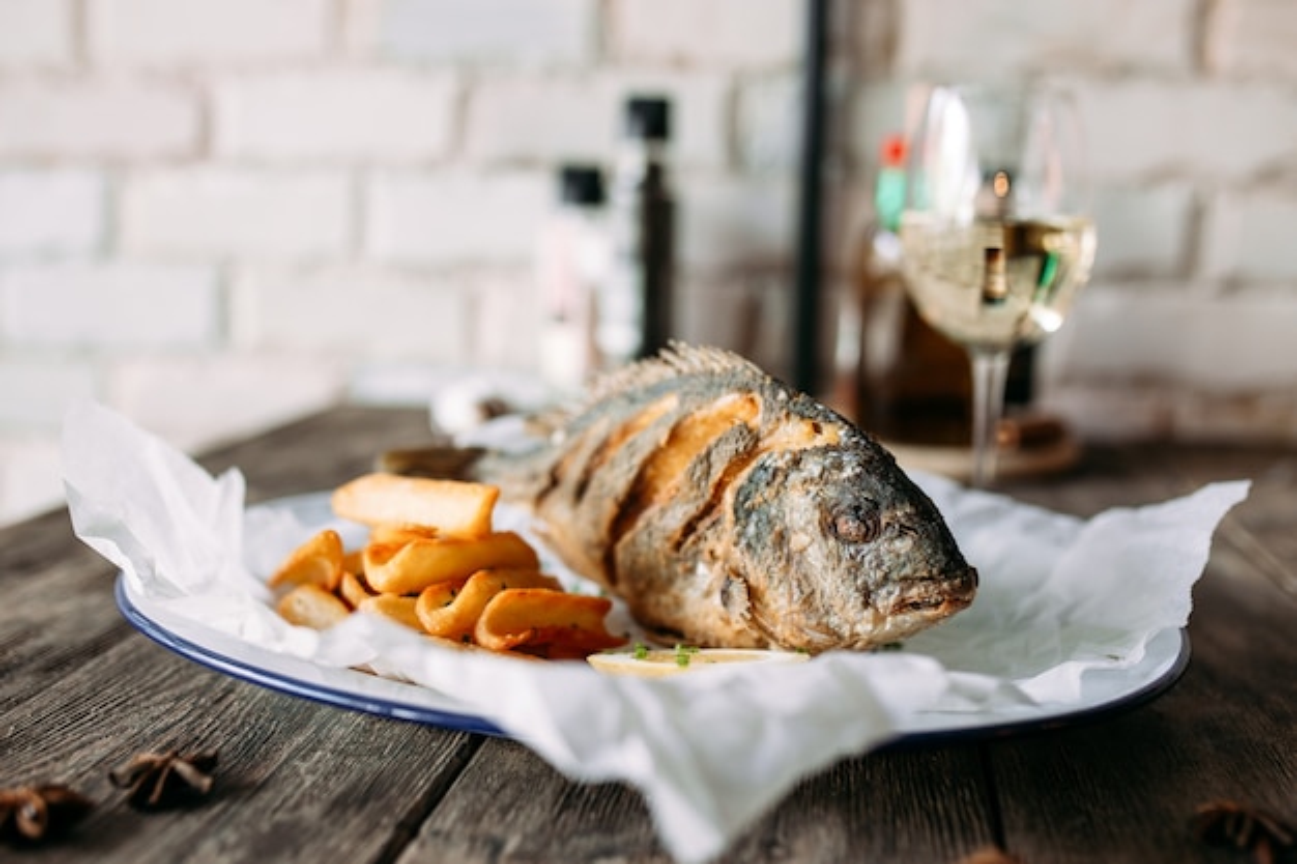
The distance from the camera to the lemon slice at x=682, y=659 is 57.9 cm.
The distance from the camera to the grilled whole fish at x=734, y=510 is 63.1 cm.
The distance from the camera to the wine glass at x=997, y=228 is 81.7 cm.
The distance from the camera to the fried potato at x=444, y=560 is 63.3 cm.
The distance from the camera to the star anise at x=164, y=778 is 53.2 cm.
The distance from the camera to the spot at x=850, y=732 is 50.3 cm.
